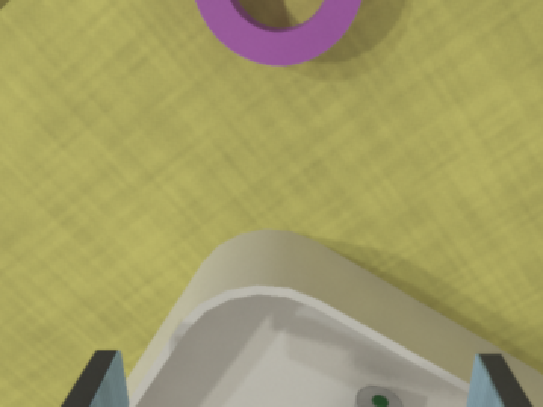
i need the depth for point [439, 152]
(in cm) A rough figure will do. -> About 19 cm from the camera.
i need the depth for point [304, 144]
(in cm) A rough figure will do. -> About 19 cm from the camera.
i need the depth for the tray seen at [303, 380]
(in cm) A rough figure will do. -> About 23 cm from the camera.
i need the depth for point [495, 239]
(in cm) A rough figure will do. -> About 20 cm from the camera.
i need the depth for point [17, 67]
(in cm) A rough figure will do. -> About 19 cm from the camera.
i need the depth for point [453, 46]
(in cm) A rough figure will do. -> About 17 cm from the camera.
At what distance from the camera does point [463, 80] appear (cm)? A rough figure will do. -> That's 18 cm.
